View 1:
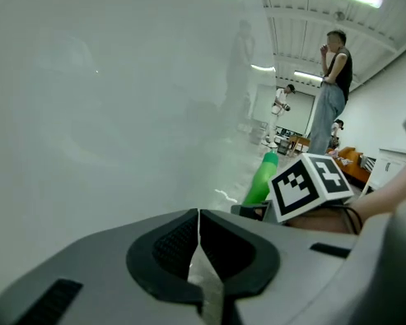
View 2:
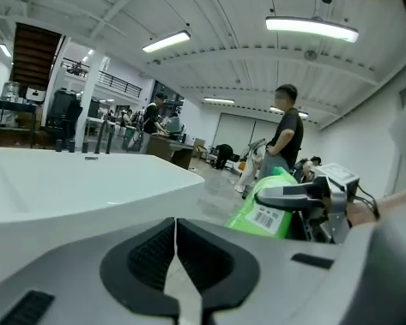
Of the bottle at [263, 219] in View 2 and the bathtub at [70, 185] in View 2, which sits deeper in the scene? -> The bathtub
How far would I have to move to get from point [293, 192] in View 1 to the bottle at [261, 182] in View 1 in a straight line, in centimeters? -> About 10.9 cm
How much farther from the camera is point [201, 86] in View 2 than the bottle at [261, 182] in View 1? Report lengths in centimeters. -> 433.4 cm
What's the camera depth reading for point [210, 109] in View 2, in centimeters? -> About 527.5 cm
